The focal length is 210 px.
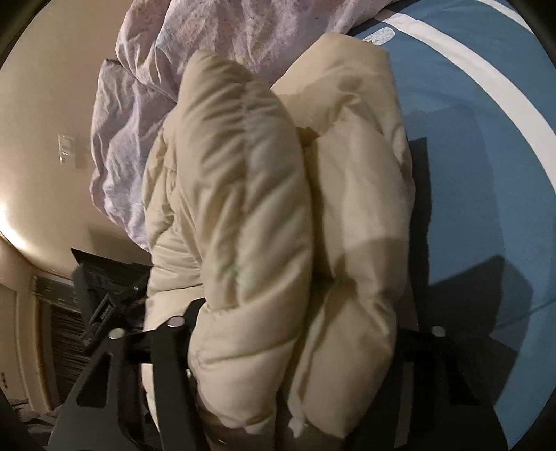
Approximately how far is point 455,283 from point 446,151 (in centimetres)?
7.1

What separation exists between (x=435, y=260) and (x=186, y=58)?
0.354m

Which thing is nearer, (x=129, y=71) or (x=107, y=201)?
(x=129, y=71)

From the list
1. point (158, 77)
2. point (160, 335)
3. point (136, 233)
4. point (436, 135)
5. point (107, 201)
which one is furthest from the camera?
point (136, 233)

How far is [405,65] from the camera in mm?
110

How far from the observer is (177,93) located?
29.9 cm

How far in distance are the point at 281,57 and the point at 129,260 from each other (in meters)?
1.283

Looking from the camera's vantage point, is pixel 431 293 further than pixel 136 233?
No

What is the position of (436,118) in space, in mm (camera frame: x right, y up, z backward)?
(97, 66, -91)

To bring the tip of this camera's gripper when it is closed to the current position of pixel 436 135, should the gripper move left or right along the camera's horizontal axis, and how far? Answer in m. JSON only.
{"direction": "right", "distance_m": 0.092}

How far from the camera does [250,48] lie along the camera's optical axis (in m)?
0.196

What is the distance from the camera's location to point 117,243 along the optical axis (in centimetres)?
94.9

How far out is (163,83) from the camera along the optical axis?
0.257 m

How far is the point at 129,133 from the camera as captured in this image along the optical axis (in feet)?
1.155

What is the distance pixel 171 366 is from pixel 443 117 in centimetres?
17.9

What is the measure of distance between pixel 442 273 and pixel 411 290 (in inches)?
0.71

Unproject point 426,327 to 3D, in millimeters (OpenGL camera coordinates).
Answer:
(71, -48, -75)

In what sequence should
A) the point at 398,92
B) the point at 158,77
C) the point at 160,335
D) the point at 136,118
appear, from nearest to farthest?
the point at 160,335 < the point at 398,92 < the point at 158,77 < the point at 136,118

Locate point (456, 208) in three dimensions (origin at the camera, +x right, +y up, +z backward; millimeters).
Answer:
(89, 9, -78)

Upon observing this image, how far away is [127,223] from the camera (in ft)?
2.065

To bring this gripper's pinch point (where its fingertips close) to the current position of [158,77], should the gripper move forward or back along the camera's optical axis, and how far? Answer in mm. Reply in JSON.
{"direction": "forward", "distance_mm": 113}

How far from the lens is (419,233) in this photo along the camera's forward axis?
92 millimetres

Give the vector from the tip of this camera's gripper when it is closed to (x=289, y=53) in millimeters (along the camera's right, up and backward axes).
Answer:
(14, 248, -68)

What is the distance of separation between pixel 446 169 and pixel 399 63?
108 mm

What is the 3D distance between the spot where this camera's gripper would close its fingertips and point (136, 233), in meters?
0.739

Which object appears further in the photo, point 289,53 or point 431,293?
point 289,53

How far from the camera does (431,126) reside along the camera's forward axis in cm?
9.4
